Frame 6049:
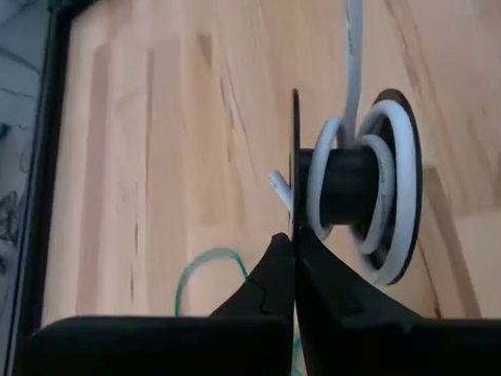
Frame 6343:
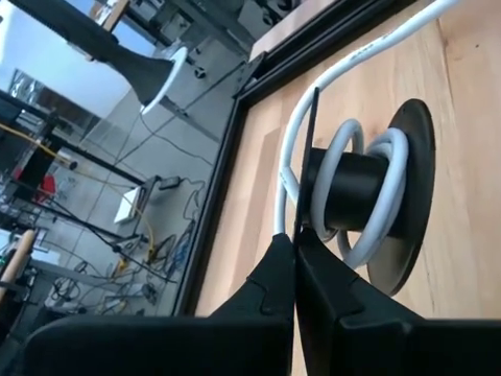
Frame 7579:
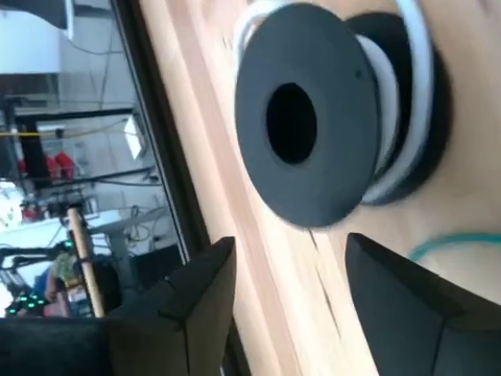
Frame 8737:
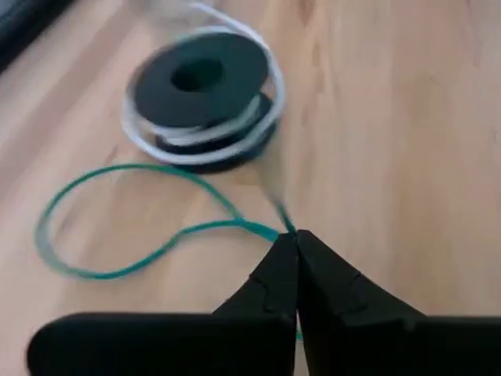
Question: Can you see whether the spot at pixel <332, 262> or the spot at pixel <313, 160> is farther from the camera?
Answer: the spot at pixel <313, 160>

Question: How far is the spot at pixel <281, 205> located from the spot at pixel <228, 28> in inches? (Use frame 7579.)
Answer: 4.6 inches

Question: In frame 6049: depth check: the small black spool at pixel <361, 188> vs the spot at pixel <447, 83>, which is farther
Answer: the spot at pixel <447, 83>

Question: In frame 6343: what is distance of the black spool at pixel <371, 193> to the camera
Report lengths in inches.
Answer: 4.3 inches

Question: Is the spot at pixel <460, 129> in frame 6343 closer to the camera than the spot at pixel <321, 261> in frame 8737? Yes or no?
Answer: no

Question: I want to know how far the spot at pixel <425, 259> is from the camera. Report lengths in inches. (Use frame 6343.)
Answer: 7.9 inches

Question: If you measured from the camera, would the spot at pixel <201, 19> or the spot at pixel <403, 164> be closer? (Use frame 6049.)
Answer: the spot at pixel <403, 164>

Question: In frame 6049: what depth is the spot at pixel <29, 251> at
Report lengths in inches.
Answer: 13.3 inches

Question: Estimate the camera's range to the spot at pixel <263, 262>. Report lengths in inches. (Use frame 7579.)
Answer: 8.3 inches

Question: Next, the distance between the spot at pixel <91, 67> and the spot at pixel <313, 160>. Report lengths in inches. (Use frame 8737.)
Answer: 7.0 inches

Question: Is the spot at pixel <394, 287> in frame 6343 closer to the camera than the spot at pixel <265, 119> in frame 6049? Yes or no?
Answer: yes

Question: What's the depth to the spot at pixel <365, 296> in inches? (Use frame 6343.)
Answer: 2.5 inches

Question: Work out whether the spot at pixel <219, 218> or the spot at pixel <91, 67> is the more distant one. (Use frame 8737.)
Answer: the spot at pixel <91, 67>

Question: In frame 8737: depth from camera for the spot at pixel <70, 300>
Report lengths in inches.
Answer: 5.5 inches

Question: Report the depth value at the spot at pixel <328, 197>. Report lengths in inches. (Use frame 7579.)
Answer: 4.1 inches

